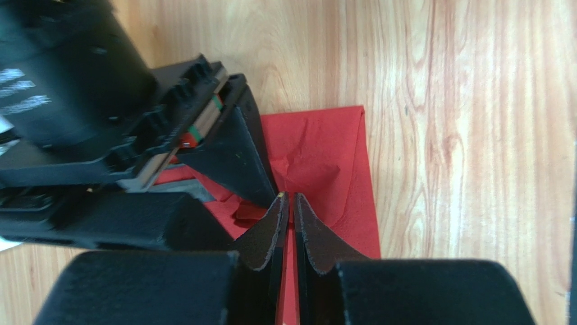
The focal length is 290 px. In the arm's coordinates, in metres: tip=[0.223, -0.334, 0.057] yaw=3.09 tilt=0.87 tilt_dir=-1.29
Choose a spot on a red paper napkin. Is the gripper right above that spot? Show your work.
Red paper napkin: at (315, 138)
Going straight down, the gripper lands at: (313, 191)
Error right in the picture: about 0.000 m
Error up in the picture: about 0.033 m
Picture right, in the arm's axes = (cos(yaw), sin(yaw)) = (cos(3.09), sin(3.09)) = (-0.999, 0.052)
Picture up, in the arm's axes = (-sin(yaw), cos(yaw)) = (-0.052, -0.999)
Move = error right * picture right + error up * picture up = 0.000 * (-0.999, 0.052) + 0.033 * (-0.052, -0.999) = (-0.002, -0.033) m
New position = tip + move = (0.223, -0.334) + (-0.002, -0.033) = (0.221, -0.367) m
Length of the move = sqrt((-0.002)^2 + (-0.033)^2) = 0.033 m
Lined up (within 0.02 m)? 0.033 >= 0.02, so no
